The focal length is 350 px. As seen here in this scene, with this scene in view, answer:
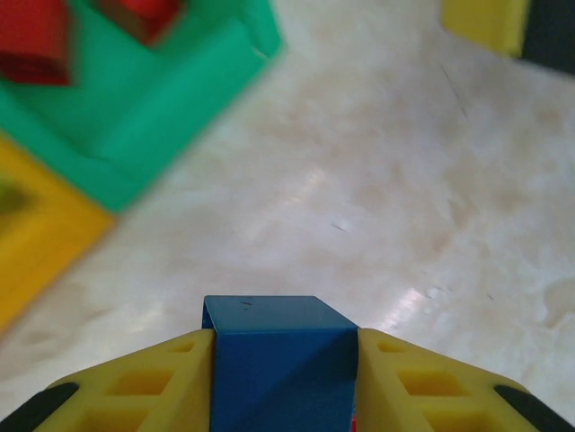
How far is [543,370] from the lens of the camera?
23.3 cm

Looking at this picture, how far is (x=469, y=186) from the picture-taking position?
0.23 meters

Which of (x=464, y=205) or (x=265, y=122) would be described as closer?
(x=265, y=122)

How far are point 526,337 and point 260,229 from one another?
0.631 feet

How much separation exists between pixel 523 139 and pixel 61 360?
0.32m

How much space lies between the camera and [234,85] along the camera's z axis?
17.4 cm

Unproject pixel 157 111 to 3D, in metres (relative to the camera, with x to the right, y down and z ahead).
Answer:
(-0.054, -0.047, 0.153)

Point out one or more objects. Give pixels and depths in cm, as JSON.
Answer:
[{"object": "containers", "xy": [136, 135], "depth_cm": 15.1}, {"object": "blue lego", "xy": [280, 369], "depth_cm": 8.9}]

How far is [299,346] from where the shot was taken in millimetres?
90

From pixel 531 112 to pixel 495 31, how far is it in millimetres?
162

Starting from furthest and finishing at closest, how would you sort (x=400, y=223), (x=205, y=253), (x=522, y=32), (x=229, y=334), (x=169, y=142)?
(x=400, y=223) > (x=205, y=253) > (x=169, y=142) > (x=522, y=32) > (x=229, y=334)

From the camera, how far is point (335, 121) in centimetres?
21.7

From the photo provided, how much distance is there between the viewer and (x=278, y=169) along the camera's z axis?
20.8 centimetres

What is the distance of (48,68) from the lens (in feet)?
0.54

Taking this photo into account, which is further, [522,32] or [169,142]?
[169,142]

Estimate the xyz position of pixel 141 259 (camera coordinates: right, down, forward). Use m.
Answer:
(-0.076, 0.022, 0.190)

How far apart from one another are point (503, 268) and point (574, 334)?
0.232 ft

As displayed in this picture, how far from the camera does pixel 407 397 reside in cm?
6.0
